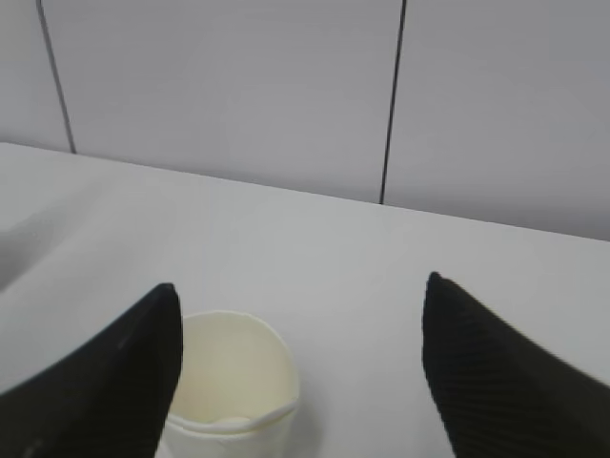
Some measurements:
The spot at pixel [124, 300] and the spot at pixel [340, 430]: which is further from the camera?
The spot at pixel [124, 300] is farther.

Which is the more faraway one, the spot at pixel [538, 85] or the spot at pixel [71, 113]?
The spot at pixel [71, 113] is the more distant one.

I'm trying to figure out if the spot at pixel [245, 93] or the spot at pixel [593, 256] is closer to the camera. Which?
Going with the spot at pixel [593, 256].

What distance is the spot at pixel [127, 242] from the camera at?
17.8 inches, roughly.

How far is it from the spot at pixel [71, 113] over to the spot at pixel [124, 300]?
The distance is about 12.5 inches.

